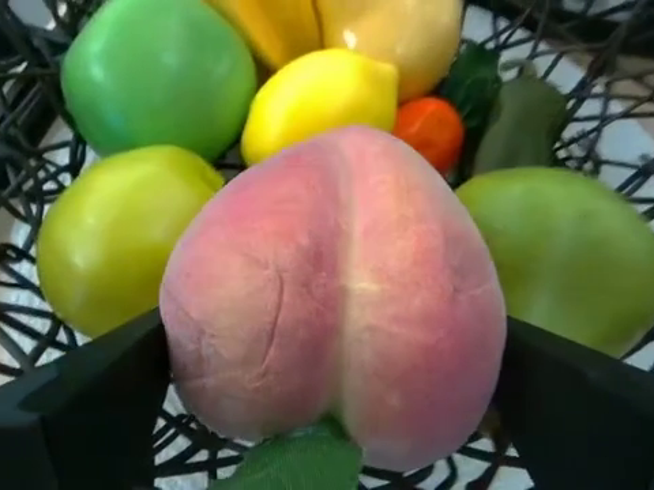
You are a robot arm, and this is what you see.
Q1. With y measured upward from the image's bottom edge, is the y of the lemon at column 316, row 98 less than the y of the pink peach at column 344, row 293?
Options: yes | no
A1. no

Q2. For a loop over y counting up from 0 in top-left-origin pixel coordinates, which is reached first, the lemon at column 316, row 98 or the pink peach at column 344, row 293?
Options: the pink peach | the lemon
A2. the lemon

